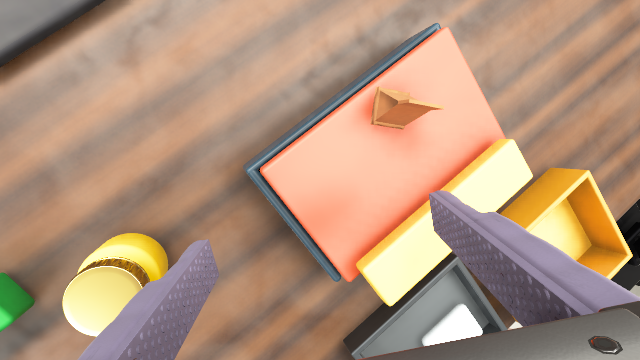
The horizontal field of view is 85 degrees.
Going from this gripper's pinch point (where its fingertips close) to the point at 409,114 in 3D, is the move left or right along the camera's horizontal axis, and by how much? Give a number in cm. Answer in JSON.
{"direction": "right", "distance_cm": 6.2}

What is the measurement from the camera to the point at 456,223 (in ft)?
0.531

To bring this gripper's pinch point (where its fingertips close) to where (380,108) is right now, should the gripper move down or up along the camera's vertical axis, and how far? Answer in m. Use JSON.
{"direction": "up", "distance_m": 0.084}

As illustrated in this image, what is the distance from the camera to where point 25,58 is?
0.853ft

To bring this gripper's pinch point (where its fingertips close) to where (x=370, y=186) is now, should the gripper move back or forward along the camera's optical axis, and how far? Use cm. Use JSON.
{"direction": "forward", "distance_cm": 6.6}

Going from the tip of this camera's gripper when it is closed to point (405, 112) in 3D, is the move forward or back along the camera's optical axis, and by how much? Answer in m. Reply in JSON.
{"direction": "forward", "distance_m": 0.038}

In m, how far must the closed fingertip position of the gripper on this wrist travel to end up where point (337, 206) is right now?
0.063

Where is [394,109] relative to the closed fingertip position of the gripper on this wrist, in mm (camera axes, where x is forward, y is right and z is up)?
(34, 49, 80)

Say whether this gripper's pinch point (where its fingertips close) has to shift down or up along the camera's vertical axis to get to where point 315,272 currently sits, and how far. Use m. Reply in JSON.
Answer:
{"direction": "down", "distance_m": 0.056}

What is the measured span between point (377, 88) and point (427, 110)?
43 mm

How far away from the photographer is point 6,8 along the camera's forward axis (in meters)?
0.240

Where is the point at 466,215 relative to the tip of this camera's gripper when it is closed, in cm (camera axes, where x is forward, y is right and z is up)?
(-4.7, 6.5, 1.6)

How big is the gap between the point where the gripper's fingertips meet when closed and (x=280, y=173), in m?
0.064

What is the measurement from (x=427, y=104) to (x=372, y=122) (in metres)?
0.051

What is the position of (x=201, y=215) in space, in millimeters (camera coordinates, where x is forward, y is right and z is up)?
(303, -102, -31)

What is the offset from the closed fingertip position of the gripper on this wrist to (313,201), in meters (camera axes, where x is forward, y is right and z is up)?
(0.054, -0.006, 0.016)

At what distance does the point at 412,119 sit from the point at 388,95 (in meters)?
0.025

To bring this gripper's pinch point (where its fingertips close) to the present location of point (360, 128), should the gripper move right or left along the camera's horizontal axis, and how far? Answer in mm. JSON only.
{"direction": "right", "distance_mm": 29}

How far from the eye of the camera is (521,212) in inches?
14.35

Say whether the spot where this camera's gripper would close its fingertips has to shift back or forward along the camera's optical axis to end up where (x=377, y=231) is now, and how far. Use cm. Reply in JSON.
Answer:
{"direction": "forward", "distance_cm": 7.3}
